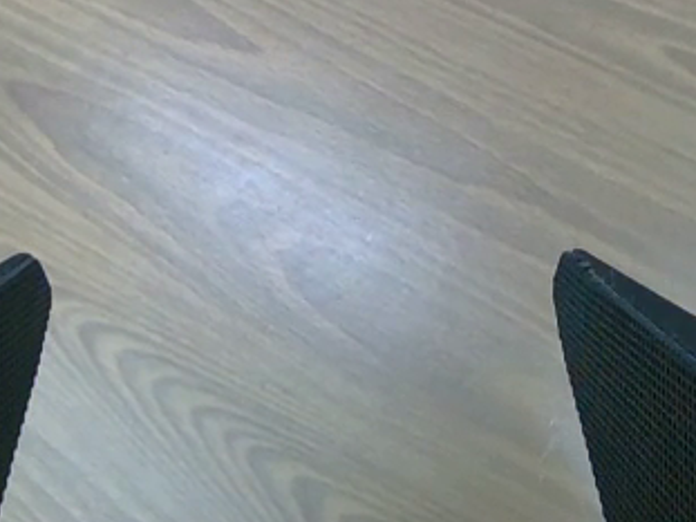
Depth check: is the spot at (x=488, y=90) in front of the spot at (x=1, y=12) from the camera's point of view? Answer yes or no. Yes.
Distance of the spot at (x=618, y=113) from the lens? 33 cm.
Find the real distance, not the image one, between the spot at (x=618, y=113) and the spot at (x=1, y=12). 29 cm.
